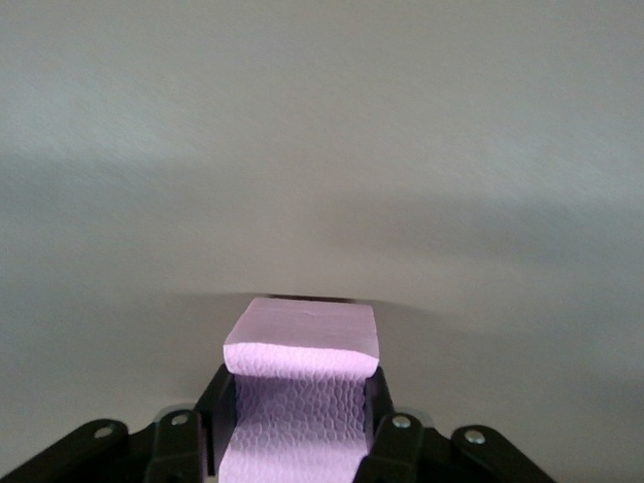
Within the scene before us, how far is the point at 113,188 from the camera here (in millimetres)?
205

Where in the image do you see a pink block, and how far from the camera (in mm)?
[302, 331], 157 mm

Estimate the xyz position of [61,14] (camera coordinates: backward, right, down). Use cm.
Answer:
(-19.3, -12.5, -10.9)

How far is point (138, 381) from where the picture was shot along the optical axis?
0.727ft

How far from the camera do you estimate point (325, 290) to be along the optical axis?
8.44 inches

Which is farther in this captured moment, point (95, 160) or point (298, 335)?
point (95, 160)

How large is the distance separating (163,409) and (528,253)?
0.719ft

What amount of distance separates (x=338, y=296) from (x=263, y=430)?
3.41 inches

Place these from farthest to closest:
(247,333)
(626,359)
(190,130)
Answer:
(626,359)
(190,130)
(247,333)

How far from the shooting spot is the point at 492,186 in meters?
0.206

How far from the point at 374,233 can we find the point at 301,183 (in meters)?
0.046

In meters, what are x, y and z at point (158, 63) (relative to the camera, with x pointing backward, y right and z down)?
(-0.196, -0.080, -0.087)

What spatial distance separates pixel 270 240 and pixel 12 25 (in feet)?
0.523

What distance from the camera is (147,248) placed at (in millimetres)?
210

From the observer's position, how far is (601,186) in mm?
207

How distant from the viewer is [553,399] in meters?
0.225

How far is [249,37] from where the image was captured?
19.5 centimetres

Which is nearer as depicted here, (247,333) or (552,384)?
(247,333)
